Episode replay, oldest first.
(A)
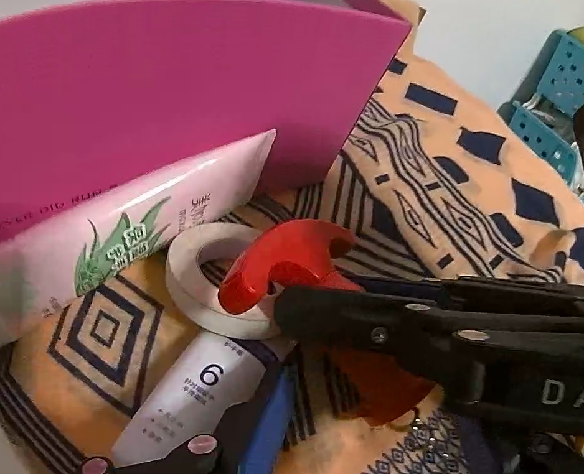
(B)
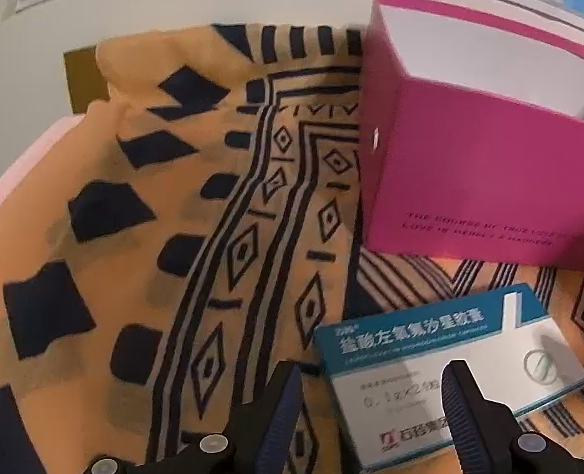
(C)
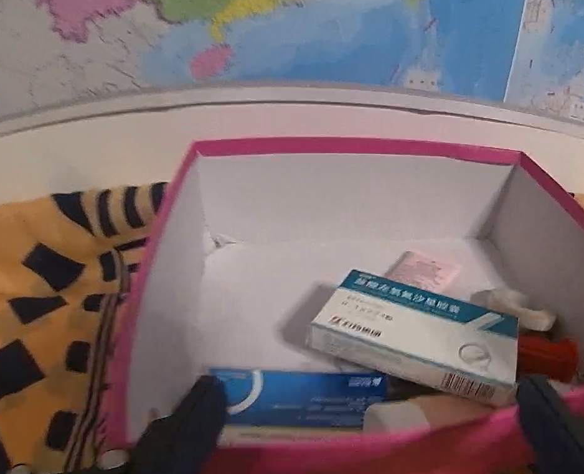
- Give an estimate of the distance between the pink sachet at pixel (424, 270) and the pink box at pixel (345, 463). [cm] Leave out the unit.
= 20.9
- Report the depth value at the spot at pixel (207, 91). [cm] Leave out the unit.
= 31.5
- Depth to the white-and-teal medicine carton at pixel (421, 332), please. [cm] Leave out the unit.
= 20.1
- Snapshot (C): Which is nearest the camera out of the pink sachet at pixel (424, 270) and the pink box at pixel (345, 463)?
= pink box
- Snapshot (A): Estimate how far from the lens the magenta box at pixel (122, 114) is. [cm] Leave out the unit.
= 11.6
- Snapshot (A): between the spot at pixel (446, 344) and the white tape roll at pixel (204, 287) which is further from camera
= white tape roll at pixel (204, 287)
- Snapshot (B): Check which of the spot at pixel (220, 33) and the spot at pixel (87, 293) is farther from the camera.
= spot at pixel (220, 33)
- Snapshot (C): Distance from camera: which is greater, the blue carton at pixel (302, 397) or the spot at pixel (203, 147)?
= spot at pixel (203, 147)
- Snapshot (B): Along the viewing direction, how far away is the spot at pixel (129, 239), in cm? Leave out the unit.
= 21.9
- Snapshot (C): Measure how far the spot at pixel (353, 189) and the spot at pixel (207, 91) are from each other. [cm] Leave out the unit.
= 15.6
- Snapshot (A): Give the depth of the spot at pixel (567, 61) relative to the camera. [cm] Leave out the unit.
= 61.3
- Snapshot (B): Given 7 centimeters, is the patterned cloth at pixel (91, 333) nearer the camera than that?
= no
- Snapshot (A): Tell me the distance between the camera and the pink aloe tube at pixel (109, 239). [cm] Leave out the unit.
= 12.4
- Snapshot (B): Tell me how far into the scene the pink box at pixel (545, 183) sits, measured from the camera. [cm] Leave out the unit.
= 16.1
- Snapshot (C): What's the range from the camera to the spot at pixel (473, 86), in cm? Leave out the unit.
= 31.0
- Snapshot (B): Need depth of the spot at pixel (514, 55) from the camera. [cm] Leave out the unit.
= 31.6
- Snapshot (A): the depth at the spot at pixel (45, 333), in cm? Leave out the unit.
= 12.5
